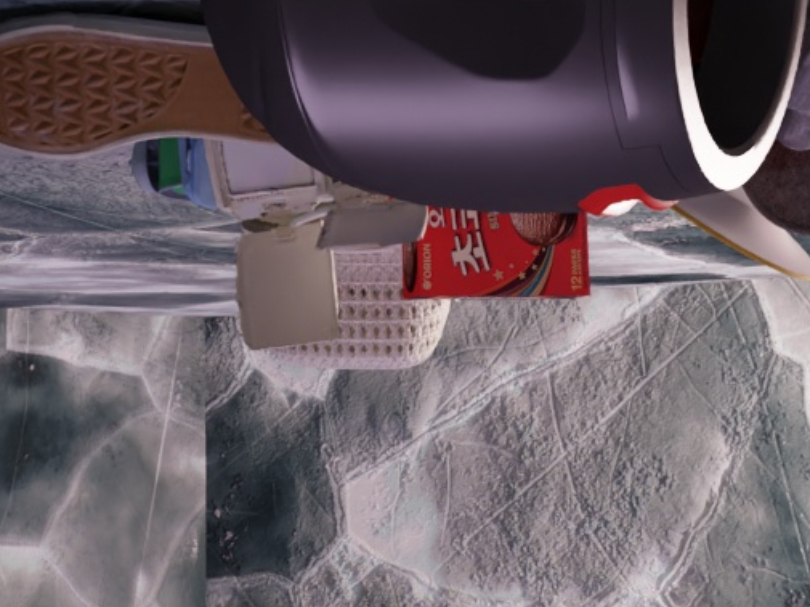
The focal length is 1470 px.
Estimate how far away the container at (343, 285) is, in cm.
126.4
